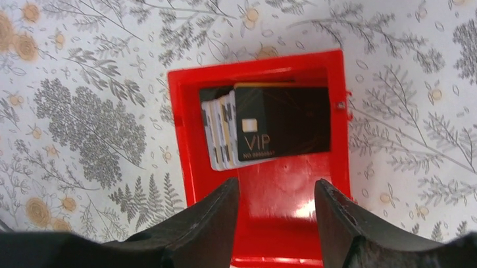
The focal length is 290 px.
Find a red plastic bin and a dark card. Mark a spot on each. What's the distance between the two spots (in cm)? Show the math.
Red plastic bin: pixel (276, 238), depth ≈ 27.0 cm
Dark card: pixel (283, 119), depth ≈ 21.6 cm
Gap across the image ≈ 10.7 cm
Depth gap = 27.0 − 21.6 = 5.4 cm
Total distance = √(gap across the image² + depth gap²) = √(10.7² + 5.4²) = 12.0 cm
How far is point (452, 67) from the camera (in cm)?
22.1
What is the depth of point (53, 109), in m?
0.33
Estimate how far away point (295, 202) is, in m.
0.27
